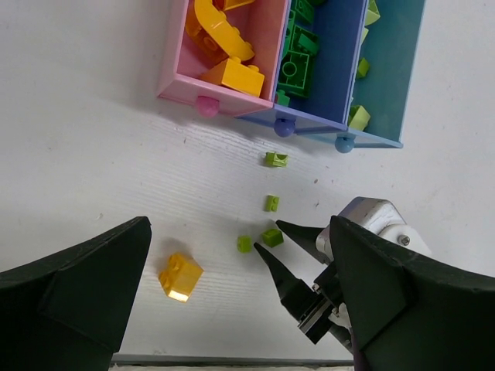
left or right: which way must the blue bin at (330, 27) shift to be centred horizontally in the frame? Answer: left
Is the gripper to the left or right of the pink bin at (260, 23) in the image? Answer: left
